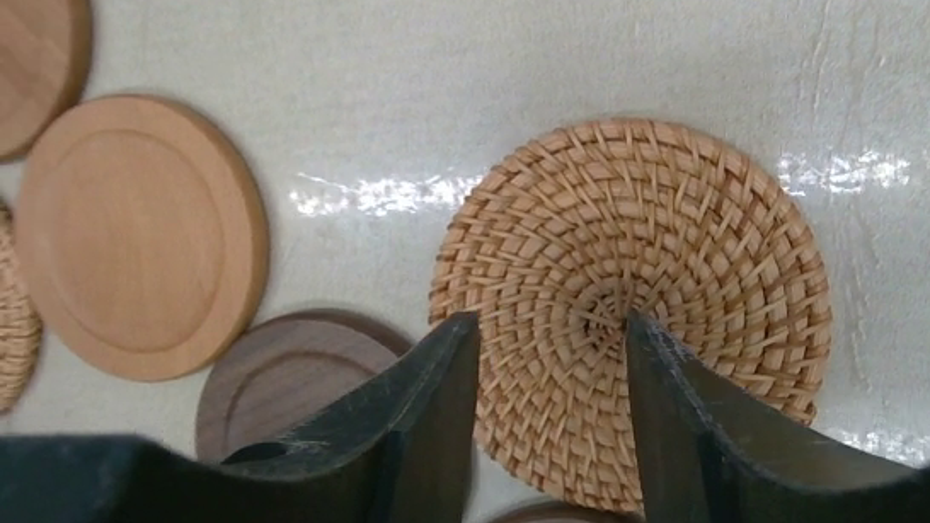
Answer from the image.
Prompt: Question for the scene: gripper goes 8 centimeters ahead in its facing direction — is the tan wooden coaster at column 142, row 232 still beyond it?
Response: nope

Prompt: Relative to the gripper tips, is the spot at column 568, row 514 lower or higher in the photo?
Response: In the photo, the spot at column 568, row 514 appears lower than the gripper tips.

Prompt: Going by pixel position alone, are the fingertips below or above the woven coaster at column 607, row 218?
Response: The fingertips appear below the woven coaster at column 607, row 218 in the picture.

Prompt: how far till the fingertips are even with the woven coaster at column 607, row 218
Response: 3.7 centimeters along the approach axis.

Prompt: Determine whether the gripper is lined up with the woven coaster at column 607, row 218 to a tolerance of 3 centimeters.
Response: yep

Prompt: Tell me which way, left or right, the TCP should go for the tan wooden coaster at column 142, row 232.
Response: Left, that's it.

